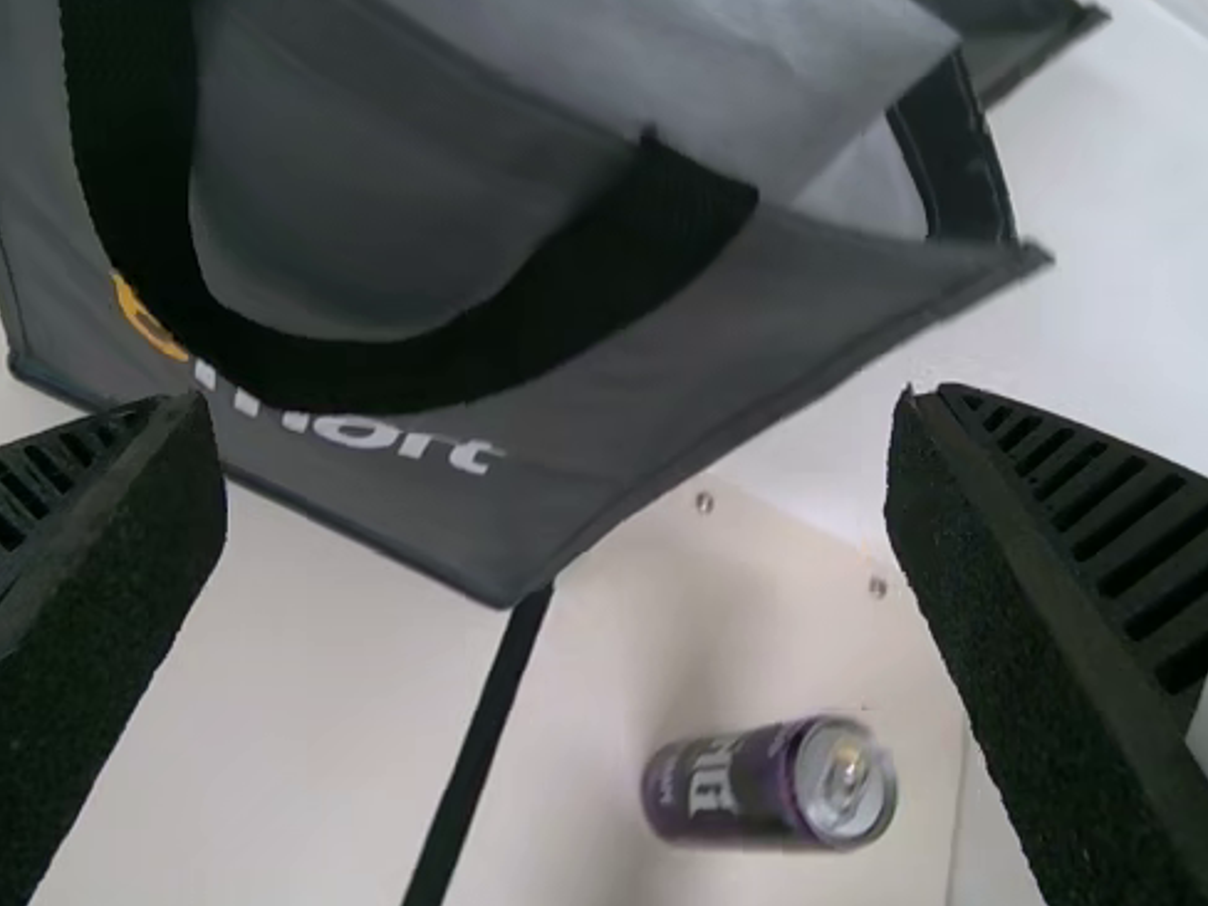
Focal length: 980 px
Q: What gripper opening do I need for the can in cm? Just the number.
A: 5.6
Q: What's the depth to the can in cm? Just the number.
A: 43.1
